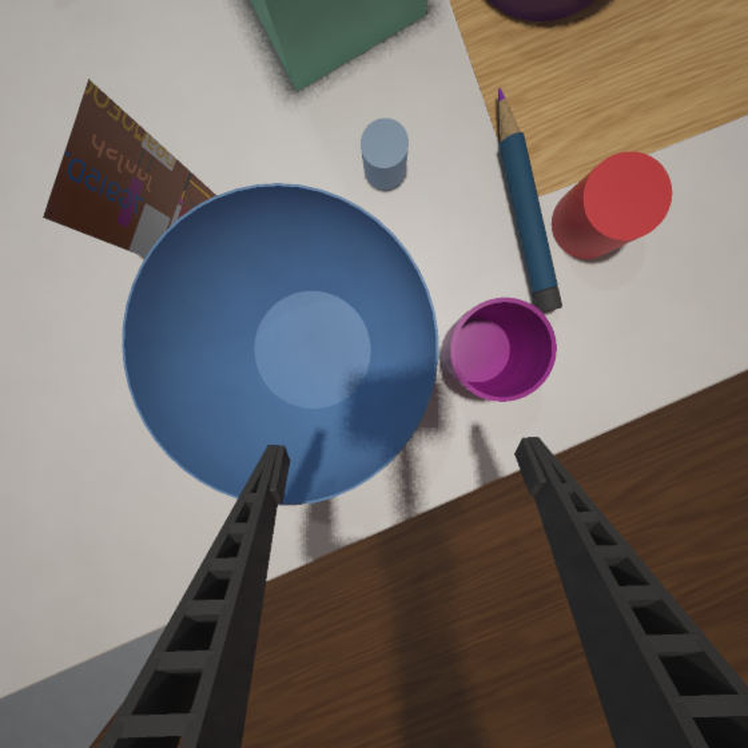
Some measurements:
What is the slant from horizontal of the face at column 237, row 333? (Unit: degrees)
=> 54°
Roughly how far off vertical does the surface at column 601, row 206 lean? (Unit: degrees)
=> 90°
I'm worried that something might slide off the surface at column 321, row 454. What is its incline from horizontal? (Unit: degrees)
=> 63°
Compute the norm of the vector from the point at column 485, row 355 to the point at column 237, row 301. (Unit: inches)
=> 6 inches
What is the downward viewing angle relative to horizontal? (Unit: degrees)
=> 85°
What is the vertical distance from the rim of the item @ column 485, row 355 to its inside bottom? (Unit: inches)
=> 2 inches
